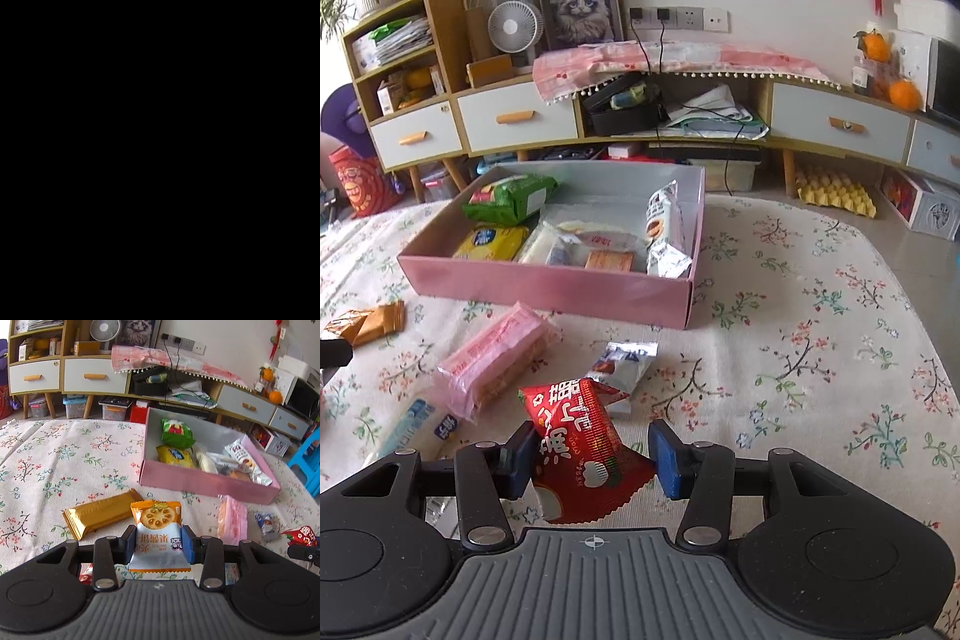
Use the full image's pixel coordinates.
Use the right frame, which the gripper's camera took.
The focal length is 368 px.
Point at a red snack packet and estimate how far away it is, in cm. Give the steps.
Position in the image: (583, 445)
Endpoints: (578, 378), (601, 519)
Span in pixels = √((601 − 578)² + (519 − 378)²) = 143 px
Physical span ≈ 5.0 cm
Distance from the camera = focal length × physical span ÷ span in pixels = 368 × 5.0 ÷ 143 = 12.9 cm
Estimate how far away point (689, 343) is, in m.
0.249
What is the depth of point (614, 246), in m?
0.283
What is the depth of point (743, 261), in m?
0.303
